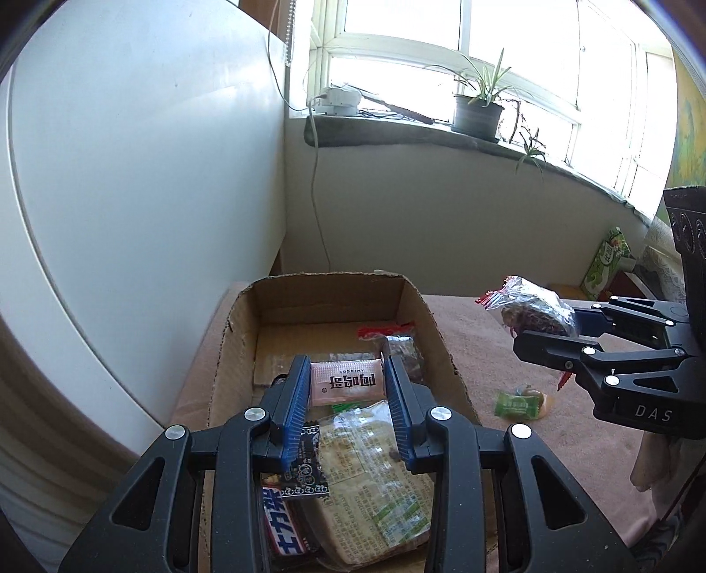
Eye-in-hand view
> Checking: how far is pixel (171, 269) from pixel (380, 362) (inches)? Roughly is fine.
approx 8 in
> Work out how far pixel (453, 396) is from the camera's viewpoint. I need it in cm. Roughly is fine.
Depth: 18 cm.
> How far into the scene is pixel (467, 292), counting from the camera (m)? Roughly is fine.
Pixel (467, 292) sits about 0.85 m away.
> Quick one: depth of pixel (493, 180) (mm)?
Roughly 622 mm.
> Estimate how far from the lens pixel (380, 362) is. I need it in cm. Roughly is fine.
About 13 cm from the camera.
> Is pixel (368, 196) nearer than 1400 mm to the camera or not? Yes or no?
yes
